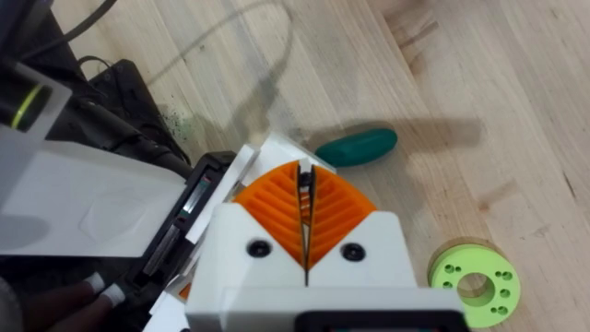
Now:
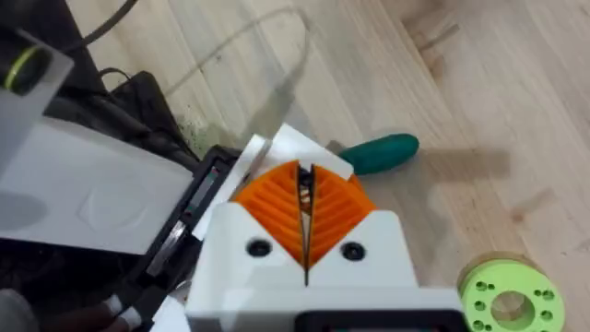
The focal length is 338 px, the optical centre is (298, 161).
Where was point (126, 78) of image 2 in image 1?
[106, 67]
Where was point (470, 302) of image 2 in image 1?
[439, 283]
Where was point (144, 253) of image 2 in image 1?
[140, 255]
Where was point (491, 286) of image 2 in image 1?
[458, 268]
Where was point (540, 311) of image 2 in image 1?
[499, 289]
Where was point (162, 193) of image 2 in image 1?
[156, 199]
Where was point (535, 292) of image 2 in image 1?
[496, 273]
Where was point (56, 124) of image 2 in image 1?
[55, 148]
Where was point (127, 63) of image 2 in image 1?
[106, 50]
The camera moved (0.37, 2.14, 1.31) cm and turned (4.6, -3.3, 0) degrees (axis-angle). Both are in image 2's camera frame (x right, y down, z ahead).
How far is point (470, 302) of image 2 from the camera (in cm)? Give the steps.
Same point in image 1: (439, 283)
Lens distortion: small
Without the rotation = (439, 283) rotated by (-4.6, 3.3, 0) degrees = (468, 318)
Parallax in y = 318 - 302 = 16 px
Pixels from centre = 318 - 161 = 157 px
Depth = (focal length * move down - pixels from centre * move ahead) / parallax = (338 * 2.14 - 157 * 1.31) / 16 = (723.32 - 205.67) / 16 = 517.65 / 16 = 32.4 cm
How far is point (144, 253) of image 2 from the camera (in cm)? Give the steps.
Same point in image 1: (140, 255)
Lens distortion: small
Without the rotation = (140, 255) rotated by (-4.6, 3.3, 0) degrees = (159, 282)
Parallax in y = 282 - 253 = 29 px
Pixels from centre = 282 - 161 = 121 px
Depth = (focal length * move down - pixels from centre * move ahead) / parallax = (338 * 2.14 - 121 * 1.31) / 29 = (723.32 - 158.51) / 29 = 564.81 / 29 = 19.5 cm
